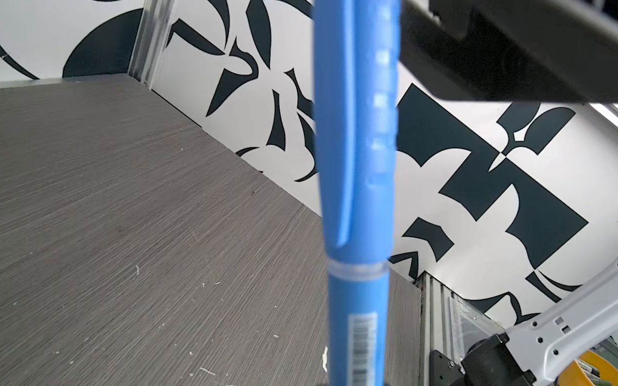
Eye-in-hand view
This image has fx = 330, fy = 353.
Depth reading at the blue pen near (357, 323)? -> 5.7 centimetres
Of the surface at (200, 81) and the blue cap near (354, 112), is the latter farther from the camera? True or false? -> false
what depth is the surface at (114, 311) at -> 35.4 centimetres
